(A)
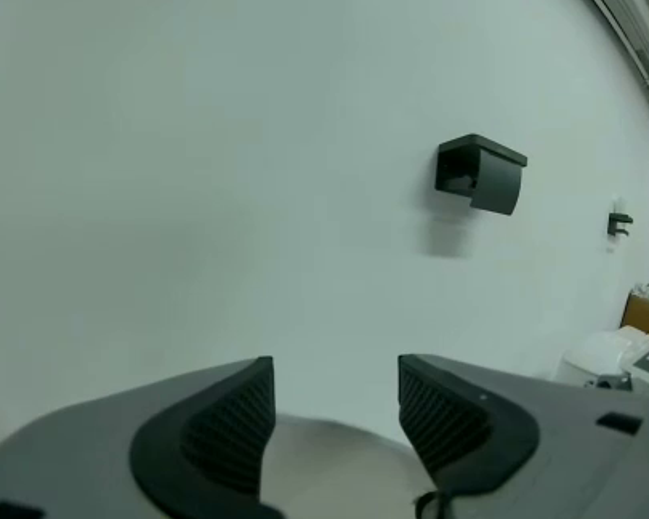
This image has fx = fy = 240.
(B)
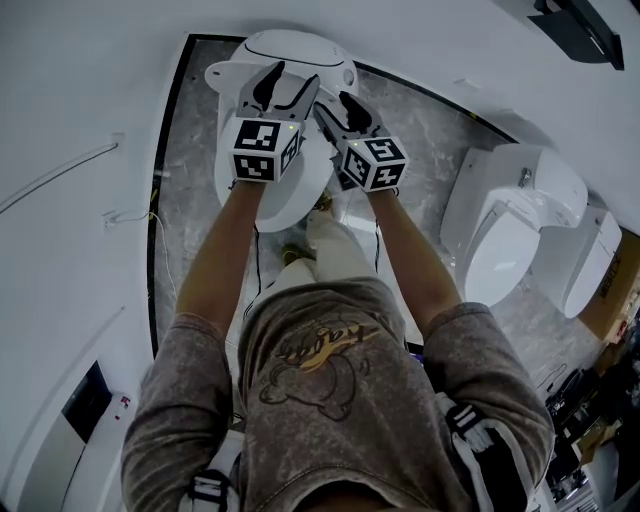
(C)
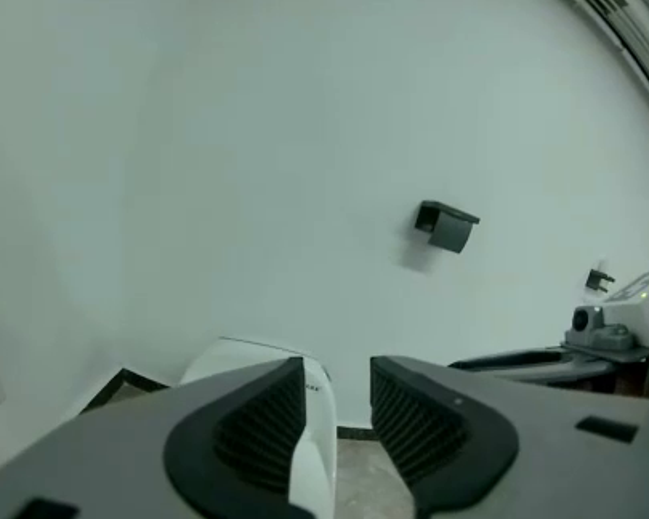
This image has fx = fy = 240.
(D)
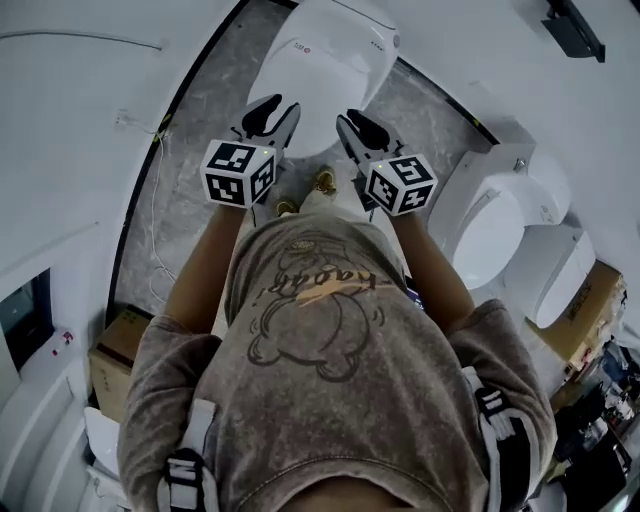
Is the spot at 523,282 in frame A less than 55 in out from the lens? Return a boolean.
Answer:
true
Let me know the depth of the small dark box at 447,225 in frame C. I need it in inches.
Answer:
27.0 in
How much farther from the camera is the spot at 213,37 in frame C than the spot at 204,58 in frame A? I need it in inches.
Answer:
10.9 in
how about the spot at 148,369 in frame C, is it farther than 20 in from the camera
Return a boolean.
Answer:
true
